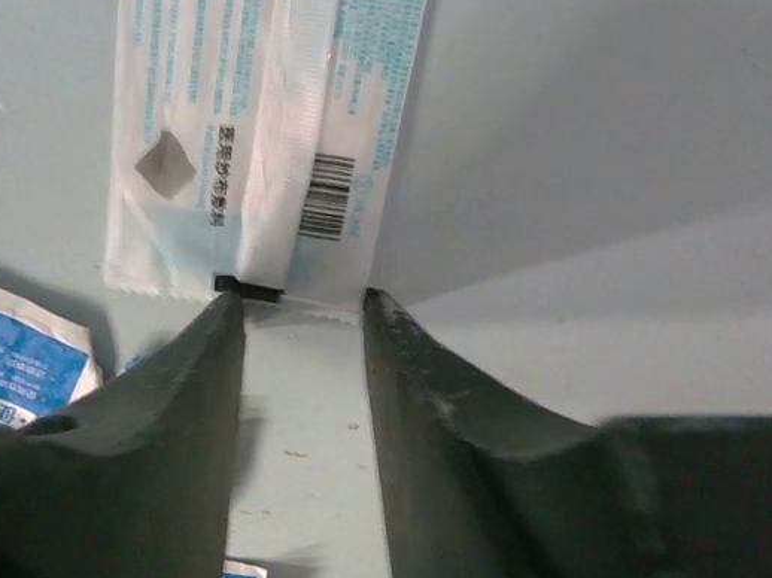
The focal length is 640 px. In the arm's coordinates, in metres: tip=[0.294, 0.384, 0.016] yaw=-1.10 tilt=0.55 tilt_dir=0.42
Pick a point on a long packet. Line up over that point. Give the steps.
Long packet: at (263, 61)
Spot straight below the gripper: (302, 297)
Error right in the picture: about -0.007 m
Error up in the picture: about 0.054 m
Picture right, in the arm's axes = (cos(yaw), sin(yaw)) = (cos(-1.10), sin(-1.10)) = (0.454, -0.891)
Picture up, in the arm's axes = (-sin(yaw), cos(yaw)) = (0.891, 0.454)
Move = error right * picture right + error up * picture up = -0.007 * (0.454, -0.891) + 0.054 * (0.891, 0.454) = (0.045, 0.031) m
Goal = tip + move = (0.294, 0.384) + (0.045, 0.031) = (0.339, 0.415) m
Distance to move = sqrt(0.045^2 + 0.031^2) = 0.055 m
Already lined up (within 0.02 m)? 0.055 >= 0.02, so no
